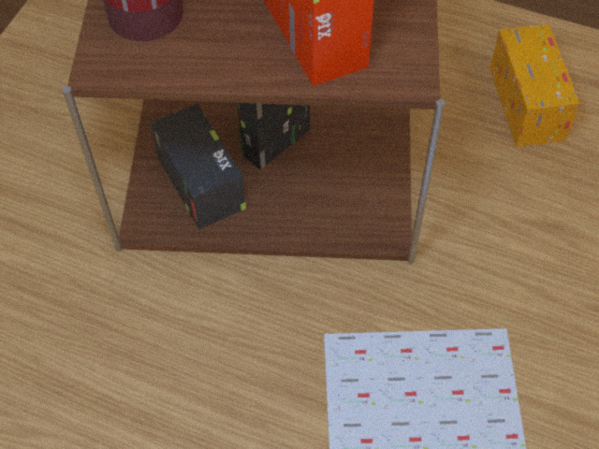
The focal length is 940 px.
Q: distance between the box @ (533, 85) and the surface at (406, 199)? I need it in cm. Roughly is fine. Leave out the unit. 21
Q: distance between the surface at (173, 54) and the surface at (329, 399)? I need it in cm. Roughly is fine. Leave out the unit. 41
Q: distance between the surface at (403, 238) and the surface at (22, 77)? I need it in cm. Roughly is fine. Leave out the unit. 57
Q: distance between the surface at (104, 208) and the surface at (543, 140)? I need it in cm. Roughly is fine. Leave out the unit. 56
So how far away from us is the box @ (533, 85) in this picture? I need it in cm. Roughly is fine. Leave out the unit. 118
What's the camera depth reading for the surface at (104, 208)? I need it in cm. Roughly is fine. Leave out the unit. 106
